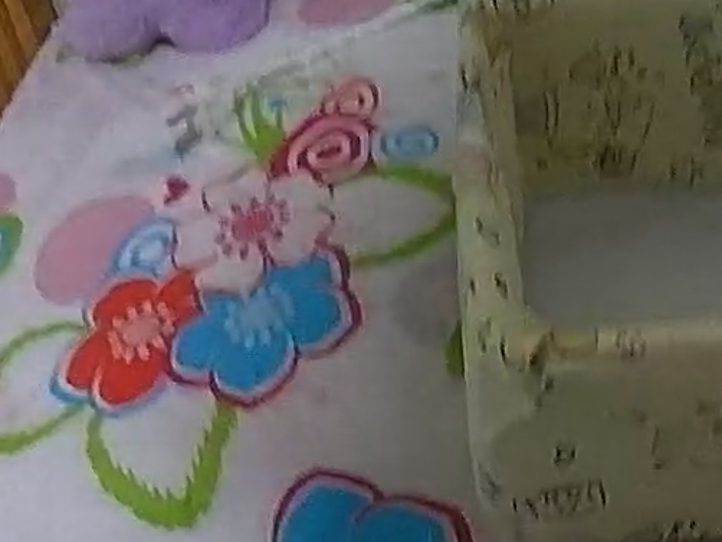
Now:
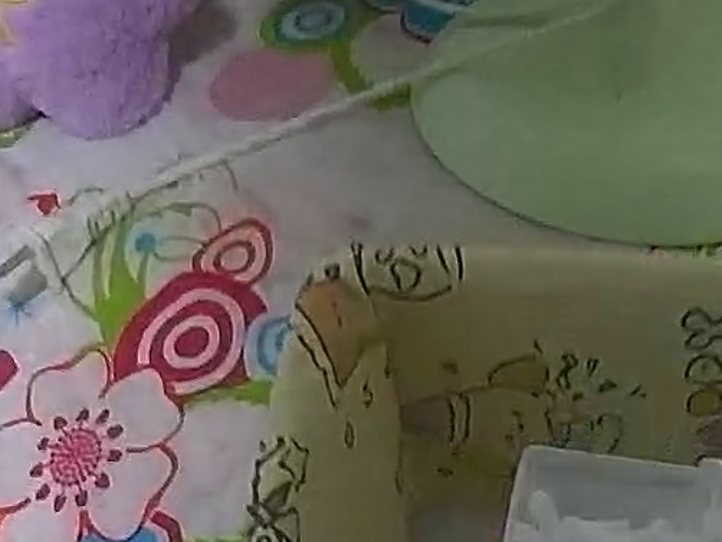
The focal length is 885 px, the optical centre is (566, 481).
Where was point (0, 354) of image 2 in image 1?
[173, 179]
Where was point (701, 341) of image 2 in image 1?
[691, 37]
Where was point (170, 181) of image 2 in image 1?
[287, 66]
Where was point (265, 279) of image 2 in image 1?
[376, 114]
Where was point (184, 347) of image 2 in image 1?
[325, 155]
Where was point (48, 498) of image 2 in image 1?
[233, 251]
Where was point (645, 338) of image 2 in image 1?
[659, 35]
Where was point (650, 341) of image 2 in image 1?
[662, 37]
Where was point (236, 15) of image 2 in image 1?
out of view
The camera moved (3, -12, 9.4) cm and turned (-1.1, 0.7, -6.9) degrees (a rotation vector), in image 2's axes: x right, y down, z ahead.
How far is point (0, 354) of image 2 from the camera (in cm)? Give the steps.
In image 1: (173, 179)
Lens distortion: too large to triangulate
Depth ≈ 25.6 cm
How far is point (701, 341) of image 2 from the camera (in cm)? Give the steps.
In image 1: (691, 37)
Lens distortion: too large to triangulate
Depth ≈ 17.1 cm
